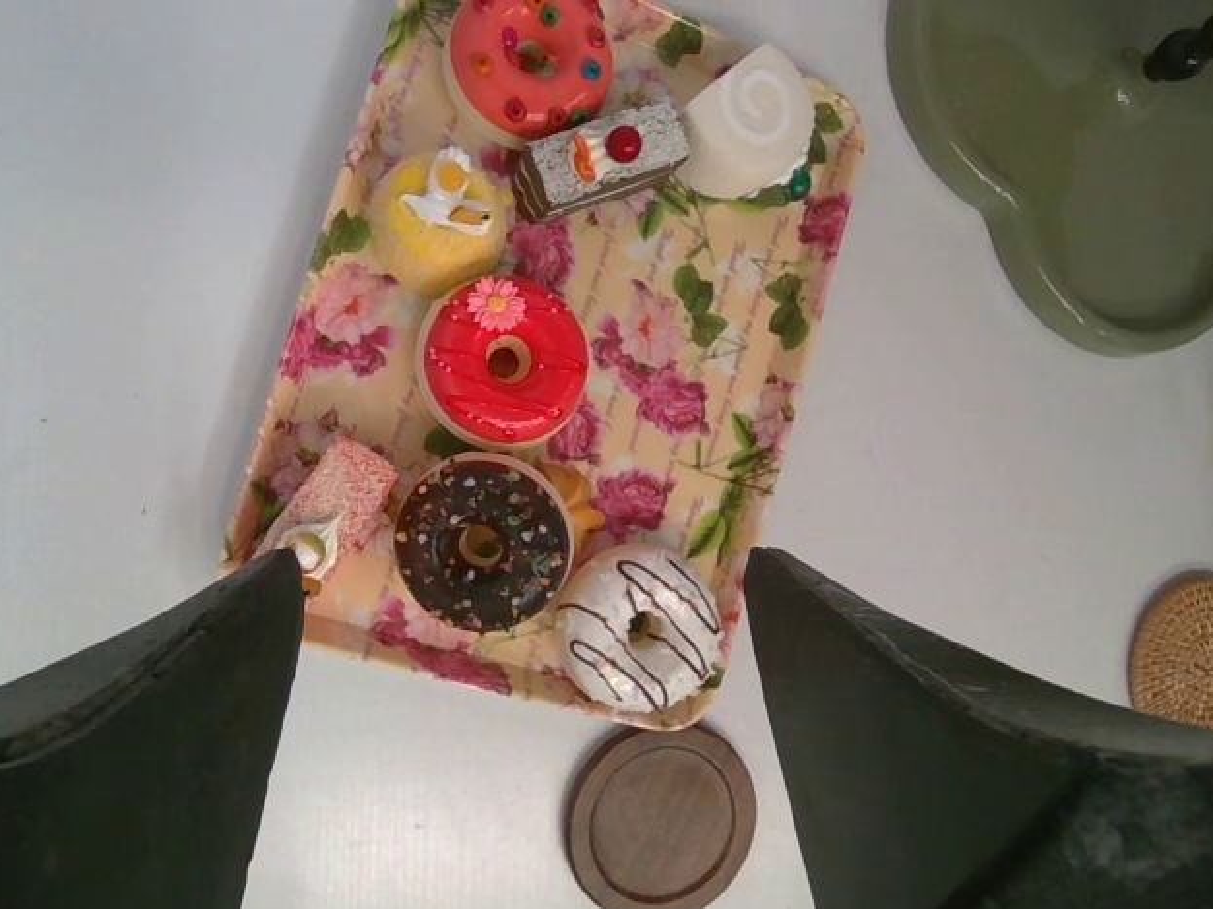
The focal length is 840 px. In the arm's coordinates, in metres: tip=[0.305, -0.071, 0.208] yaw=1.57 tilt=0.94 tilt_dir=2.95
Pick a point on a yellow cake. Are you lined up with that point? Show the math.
Yellow cake: at (440, 208)
Where the gripper would land if lowered vertically: (417, 529)
Offset right in the picture ≈ 0.007 m
Offset up in the picture ≈ 0.119 m
Picture right, in the arm's axes = (cos(yaw), sin(yaw)) = (cos(1.57), sin(1.57)) = (0.001, 1.000)
Picture up, in the arm's axes = (-sin(yaw), cos(yaw)) = (-1.000, 0.001)
Move = offset right × picture right + offset up × picture up = 0.007 × (0.001, 1.000) + 0.119 × (-1.000, 0.001) = (-0.119, 0.007) m
Target = tip + move = (0.305, -0.071) + (-0.119, 0.007) = (0.186, -0.064) m
Distance to move = √((-0.119)² + 0.007²) = 0.119 m
Lined up (within 0.02 m)? 0.119 ≥ 0.02, so no
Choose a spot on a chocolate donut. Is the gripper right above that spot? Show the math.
Chocolate donut: at (479, 533)
Where the gripper would land if lowered vertically: (417, 529)
Offset right in the picture ≈ 0.025 m
Offset up in the picture ≈ -0.002 m
Picture right, in the arm's axes = (cos(yaw), sin(yaw)) = (cos(1.57), sin(1.57)) = (0.001, 1.000)
Picture up, in the arm's axes = (-sin(yaw), cos(yaw)) = (-1.000, 0.001)
Move = offset right × picture right + offset up × picture up = 0.025 × (0.001, 1.000) + (-0.002) × (-1.000, 0.001) = (0.002, 0.025) m
Target = tip + move = (0.305, -0.071) + (0.002, 0.025) = (0.307, -0.046) m
Distance to move = √(0.002² + 0.025²) = 0.025 m
Lined up (within 0.02 m)? 0.025 ≥ 0.02, so no
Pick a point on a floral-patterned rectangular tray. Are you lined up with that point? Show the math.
Floral-patterned rectangular tray: at (690, 272)
Where the gripper would land if lowered vertically: (417, 529)
Offset right in the picture ≈ 0.123 m
Offset up in the picture ≈ 0.111 m
Picture right, in the arm's axes = (cos(yaw), sin(yaw)) = (cos(1.57), sin(1.57)) = (0.001, 1.000)
Picture up, in the arm's axes = (-sin(yaw), cos(yaw)) = (-1.000, 0.001)
Move = offset right × picture right + offset up × picture up = 0.123 × (0.001, 1.000) + 0.111 × (-1.000, 0.001) = (-0.111, 0.123) m
Target = tip + move = (0.305, -0.071) + (-0.111, 0.123) = (0.194, 0.052) m
Distance to move = √((-0.111)² + 0.123²) = 0.166 m
Lined up (within 0.02 m)? 0.166 ≥ 0.02, so no
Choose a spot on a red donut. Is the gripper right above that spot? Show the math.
Red donut: at (531, 59)
Where the gripper would land if lowered vertically: (417, 529)
Offset right in the picture ≈ 0.044 m
Offset up in the picture ≈ 0.184 m
Picture right, in the arm's axes = (cos(yaw), sin(yaw)) = (cos(1.57), sin(1.57)) = (0.001, 1.000)
Picture up, in the arm's axes = (-sin(yaw), cos(yaw)) = (-1.000, 0.001)
Move = offset right × picture right + offset up × picture up = 0.044 × (0.001, 1.000) + 0.184 × (-1.000, 0.001) = (-0.184, 0.044) m
Target = tip + move = (0.305, -0.071) + (-0.184, 0.044) = (0.121, -0.027) m
Distance to move = √((-0.184)² + 0.044²) = 0.189 m
Lined up (within 0.02 m)? 0.189 ≥ 0.02, so no
